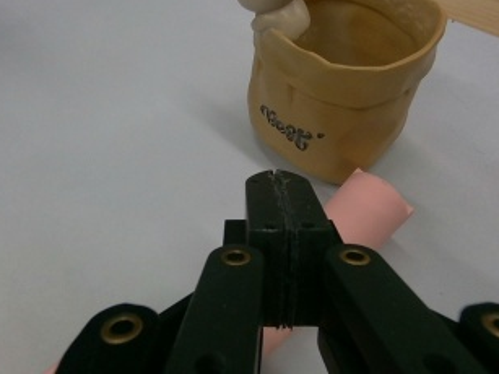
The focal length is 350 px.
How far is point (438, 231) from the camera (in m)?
0.169
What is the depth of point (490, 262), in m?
0.159
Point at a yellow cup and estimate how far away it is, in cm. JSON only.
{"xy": [343, 90], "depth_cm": 13.5}
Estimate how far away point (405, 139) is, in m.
0.203
